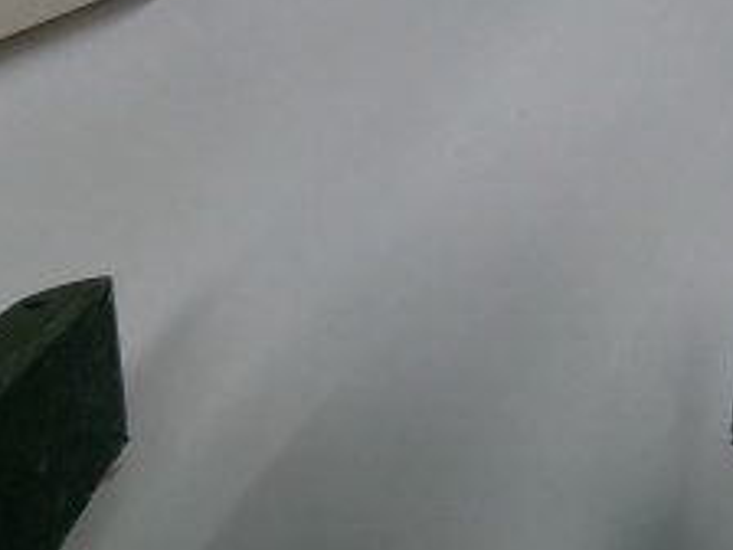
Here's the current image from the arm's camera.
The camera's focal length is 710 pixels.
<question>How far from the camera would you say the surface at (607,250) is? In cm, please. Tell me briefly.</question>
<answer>The depth of the surface at (607,250) is 13.8 centimeters.</answer>
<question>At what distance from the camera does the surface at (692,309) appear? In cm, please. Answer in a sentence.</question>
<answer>From the viewpoint of this photo, the surface at (692,309) is 13.1 centimeters away.</answer>
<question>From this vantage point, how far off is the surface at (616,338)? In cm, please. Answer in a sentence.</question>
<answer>In this image, the depth of the surface at (616,338) is roughly 12.9 centimeters.</answer>
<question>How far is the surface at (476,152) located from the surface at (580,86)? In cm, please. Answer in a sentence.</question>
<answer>The actual distance between the surface at (476,152) and the surface at (580,86) is close to 3.1 centimeters.</answer>
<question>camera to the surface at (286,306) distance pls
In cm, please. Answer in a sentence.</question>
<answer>The surface at (286,306) has a depth from the camera of 13.8 centimeters.</answer>
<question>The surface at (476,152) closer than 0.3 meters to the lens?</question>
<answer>yep</answer>
